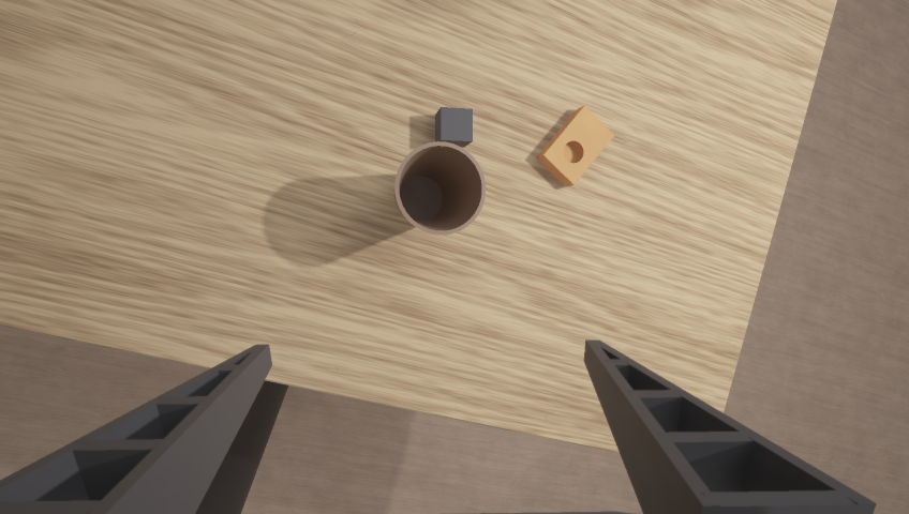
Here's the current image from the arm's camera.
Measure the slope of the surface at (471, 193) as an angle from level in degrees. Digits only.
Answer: 84
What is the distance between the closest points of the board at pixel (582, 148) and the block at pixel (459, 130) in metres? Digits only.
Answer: 0.073
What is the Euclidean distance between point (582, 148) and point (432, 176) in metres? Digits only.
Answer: 0.150
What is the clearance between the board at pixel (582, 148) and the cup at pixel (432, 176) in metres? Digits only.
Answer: 0.097
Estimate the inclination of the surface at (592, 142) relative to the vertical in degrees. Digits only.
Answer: 90
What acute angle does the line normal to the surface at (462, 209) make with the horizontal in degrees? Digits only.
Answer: 6
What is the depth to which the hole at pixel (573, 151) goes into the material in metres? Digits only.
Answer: 0.011
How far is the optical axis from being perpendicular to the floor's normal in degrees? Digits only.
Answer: 77
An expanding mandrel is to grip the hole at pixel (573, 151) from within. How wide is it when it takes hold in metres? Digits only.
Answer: 0.021
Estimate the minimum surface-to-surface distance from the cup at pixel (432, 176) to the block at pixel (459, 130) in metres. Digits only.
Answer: 0.025
